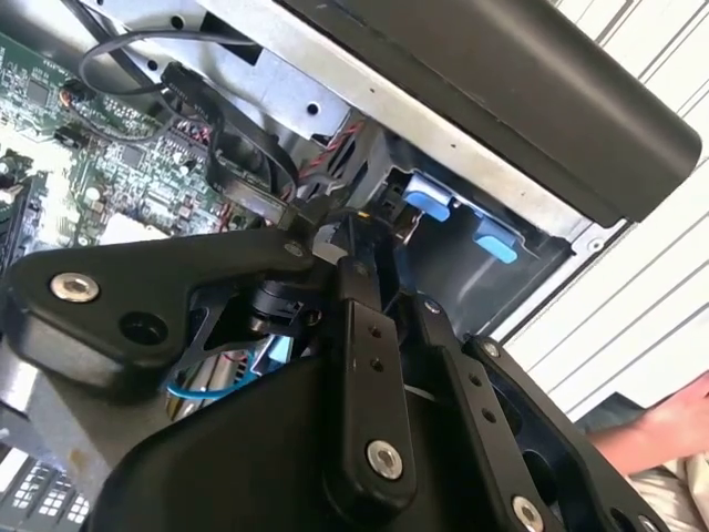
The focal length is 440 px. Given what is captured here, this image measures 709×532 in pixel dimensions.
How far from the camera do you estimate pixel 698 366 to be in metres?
0.554

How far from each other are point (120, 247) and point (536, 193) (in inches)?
4.51

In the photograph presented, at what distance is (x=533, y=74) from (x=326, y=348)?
8.9 centimetres

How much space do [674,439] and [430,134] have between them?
0.689 m

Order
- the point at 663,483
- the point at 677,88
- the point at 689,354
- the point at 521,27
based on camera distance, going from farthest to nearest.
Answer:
1. the point at 663,483
2. the point at 689,354
3. the point at 677,88
4. the point at 521,27

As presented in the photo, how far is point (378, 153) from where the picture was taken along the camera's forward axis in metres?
0.166

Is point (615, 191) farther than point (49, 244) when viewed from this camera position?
No

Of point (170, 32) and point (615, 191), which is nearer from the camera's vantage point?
point (615, 191)

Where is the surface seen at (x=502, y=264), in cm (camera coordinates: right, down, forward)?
(6.4, 0.0, 18.8)

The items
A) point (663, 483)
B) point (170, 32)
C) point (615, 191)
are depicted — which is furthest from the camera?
point (663, 483)

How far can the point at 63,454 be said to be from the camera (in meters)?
0.065

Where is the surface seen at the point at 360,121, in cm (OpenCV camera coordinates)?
(0.3, -6.4, 19.6)

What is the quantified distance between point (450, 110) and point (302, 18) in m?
0.045

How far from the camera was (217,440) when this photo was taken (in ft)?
0.211

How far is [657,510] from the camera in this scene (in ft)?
2.258

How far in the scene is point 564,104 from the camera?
4.71 inches

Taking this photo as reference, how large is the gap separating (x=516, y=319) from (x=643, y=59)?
21.1cm

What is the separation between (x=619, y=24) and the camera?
10.04 inches

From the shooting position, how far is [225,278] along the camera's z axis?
9.1 cm

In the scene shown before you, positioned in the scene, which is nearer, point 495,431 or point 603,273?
point 495,431

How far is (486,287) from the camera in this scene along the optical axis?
19.1 cm

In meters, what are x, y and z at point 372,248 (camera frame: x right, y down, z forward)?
(0.006, -0.005, 0.143)

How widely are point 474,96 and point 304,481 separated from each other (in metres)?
0.102
